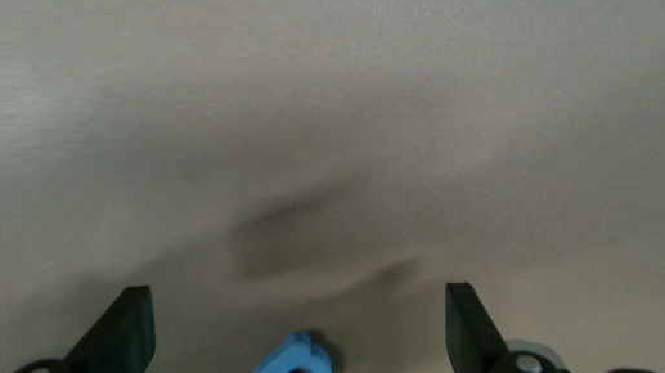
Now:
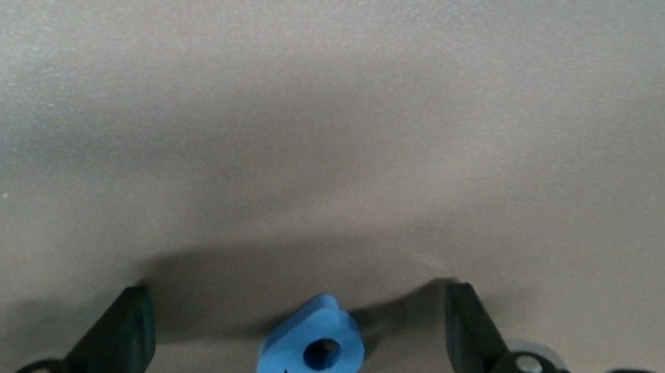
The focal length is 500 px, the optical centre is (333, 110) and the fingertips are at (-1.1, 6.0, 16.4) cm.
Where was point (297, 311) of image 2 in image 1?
[277, 346]
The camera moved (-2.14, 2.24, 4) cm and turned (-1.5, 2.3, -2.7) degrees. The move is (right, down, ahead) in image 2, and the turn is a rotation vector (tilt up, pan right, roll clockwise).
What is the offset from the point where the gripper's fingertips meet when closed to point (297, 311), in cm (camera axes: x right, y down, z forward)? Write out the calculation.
Match in image 1: (277, 346)
Lens distortion: small
With the camera's turn undone = (277, 346) rotated by (1.5, -2.3, 2.7) degrees = (247, 328)
Parallax in x = 247 - 297 = -50 px
Pixels from centre = 247 - 333 = -86 px
Depth = (focal length · move right - pixels from centre · move ahead) / parallax = (500 · (-2.14) - (-86) · 4) / (-50) = (-1070 - (-344)) / (-50) = -726 / (-50) = 14.5 cm
Right of the camera = (x - centre x) · depth / focal length = (297 - 333) · 14.5 / 500 = -1.0 cm
Down from the camera = (y - centre y) · depth / focal length = (311 - 110) · 14.5 / 500 = 5.8 cm
From the fingertips = (right, down, depth) - fingertips = (-1.0, 5.8, 14.5) - (-1.1, 6.0, 16.4) = (0.1, -0.2, -1.9) cm
Would the fingertips close on that exact spot? yes
